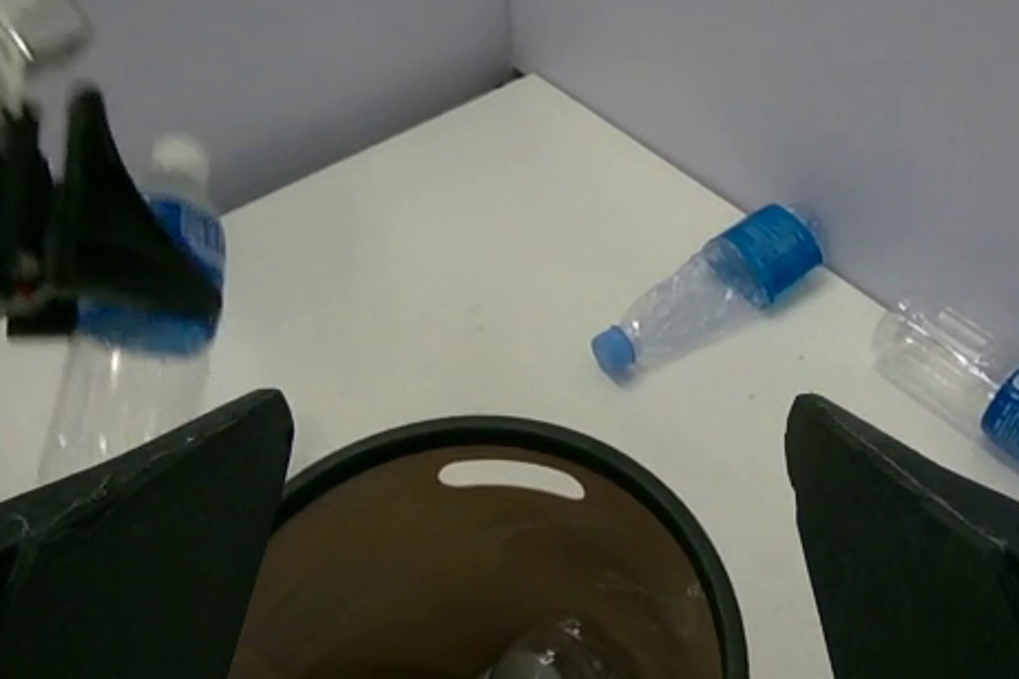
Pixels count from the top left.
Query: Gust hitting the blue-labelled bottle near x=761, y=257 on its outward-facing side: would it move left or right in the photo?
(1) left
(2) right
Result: 1
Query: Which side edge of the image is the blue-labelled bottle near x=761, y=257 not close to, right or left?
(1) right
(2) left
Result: 2
